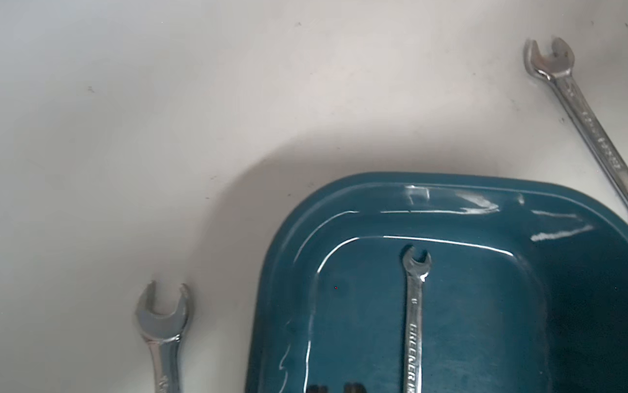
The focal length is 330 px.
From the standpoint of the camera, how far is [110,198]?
8.60 inches

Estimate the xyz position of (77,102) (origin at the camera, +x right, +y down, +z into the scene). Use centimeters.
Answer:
(-15.9, -5.9, 23.7)

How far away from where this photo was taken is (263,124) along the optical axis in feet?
0.729

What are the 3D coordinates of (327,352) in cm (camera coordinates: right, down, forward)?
(0.8, 8.2, 18.1)

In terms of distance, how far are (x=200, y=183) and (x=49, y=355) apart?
4.97 inches

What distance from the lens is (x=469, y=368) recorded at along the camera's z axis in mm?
173

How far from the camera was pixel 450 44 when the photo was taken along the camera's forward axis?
0.742 feet

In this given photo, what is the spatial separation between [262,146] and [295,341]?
115 millimetres

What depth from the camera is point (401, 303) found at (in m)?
0.183

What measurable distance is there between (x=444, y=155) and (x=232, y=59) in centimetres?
15.6

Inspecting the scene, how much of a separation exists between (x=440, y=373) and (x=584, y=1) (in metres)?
0.260

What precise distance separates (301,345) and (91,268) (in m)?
0.136

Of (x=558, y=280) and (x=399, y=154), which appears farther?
(x=399, y=154)

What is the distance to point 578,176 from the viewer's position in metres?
0.197

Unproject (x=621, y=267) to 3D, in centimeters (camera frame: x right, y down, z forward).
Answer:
(13.3, 2.9, 13.0)

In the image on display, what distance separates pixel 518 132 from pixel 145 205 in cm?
24.5

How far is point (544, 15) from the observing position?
0.742 ft

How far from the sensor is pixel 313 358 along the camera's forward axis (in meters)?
0.181

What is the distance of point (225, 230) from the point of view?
20.7cm

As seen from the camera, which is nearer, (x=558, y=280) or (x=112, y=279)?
(x=558, y=280)
